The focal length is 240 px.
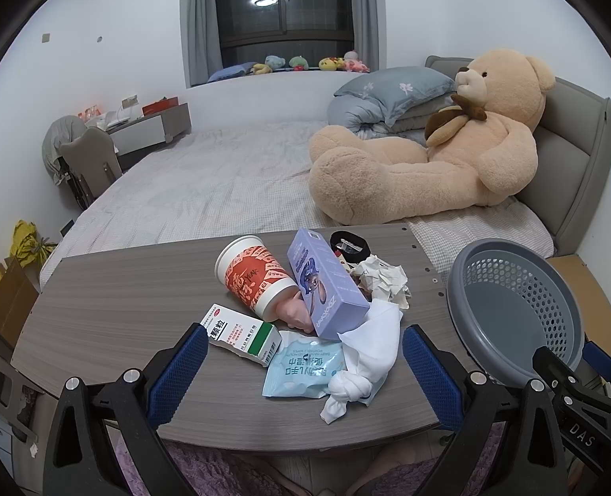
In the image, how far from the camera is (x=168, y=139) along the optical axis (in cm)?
124.8

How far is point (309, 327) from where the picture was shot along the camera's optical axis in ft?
0.787

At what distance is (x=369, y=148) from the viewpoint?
74.3 cm

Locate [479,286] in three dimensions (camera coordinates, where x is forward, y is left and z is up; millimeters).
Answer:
(366, -326, -69)

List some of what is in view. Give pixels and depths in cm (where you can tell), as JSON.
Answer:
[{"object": "basket", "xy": [515, 305]}, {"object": "knotted white cloth", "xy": [365, 357], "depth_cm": 17.1}, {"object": "red paper cup", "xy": [254, 276], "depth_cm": 24.1}, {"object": "big teddy bear", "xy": [432, 151], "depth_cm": 75.7}, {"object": "purple box", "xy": [325, 286], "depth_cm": 21.5}, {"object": "blue wipes packet", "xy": [304, 367], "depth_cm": 19.8}]

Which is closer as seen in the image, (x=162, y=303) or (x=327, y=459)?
(x=162, y=303)

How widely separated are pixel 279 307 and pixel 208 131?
1729 millimetres

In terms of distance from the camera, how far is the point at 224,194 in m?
0.729

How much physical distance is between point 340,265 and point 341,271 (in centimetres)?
1.2

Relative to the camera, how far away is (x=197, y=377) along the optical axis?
8.16 inches

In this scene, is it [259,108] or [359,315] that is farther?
[259,108]

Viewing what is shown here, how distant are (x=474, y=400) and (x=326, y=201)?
463 millimetres

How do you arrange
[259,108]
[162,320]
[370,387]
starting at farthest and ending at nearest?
[259,108], [162,320], [370,387]

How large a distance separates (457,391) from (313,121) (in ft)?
5.903

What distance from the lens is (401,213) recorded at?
54.5cm

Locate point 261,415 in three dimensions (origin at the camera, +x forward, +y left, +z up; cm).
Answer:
(18.1, 4.0, -15.2)

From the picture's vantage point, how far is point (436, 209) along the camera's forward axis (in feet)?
1.876

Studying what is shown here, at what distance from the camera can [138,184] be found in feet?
2.912
